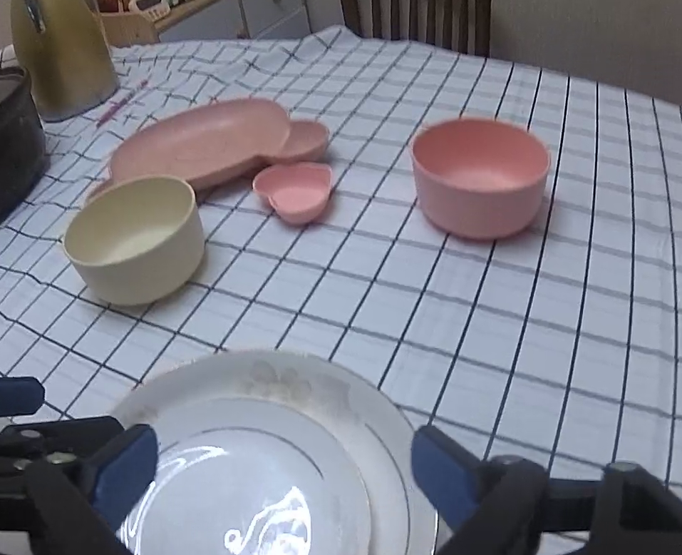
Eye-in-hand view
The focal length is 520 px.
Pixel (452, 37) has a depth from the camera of 1.213 metres.
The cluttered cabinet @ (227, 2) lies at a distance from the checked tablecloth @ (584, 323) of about 1.067 metres.
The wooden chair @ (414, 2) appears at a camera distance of 1.234 metres.
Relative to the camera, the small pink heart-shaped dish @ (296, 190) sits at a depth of 0.483 metres.
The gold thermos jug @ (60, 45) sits 0.644 metres from the camera.
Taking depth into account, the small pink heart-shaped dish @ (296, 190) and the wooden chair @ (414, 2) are 1.010 metres apart.
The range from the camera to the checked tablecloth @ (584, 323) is 0.348 metres.
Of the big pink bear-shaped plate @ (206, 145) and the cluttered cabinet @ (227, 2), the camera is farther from the cluttered cabinet.
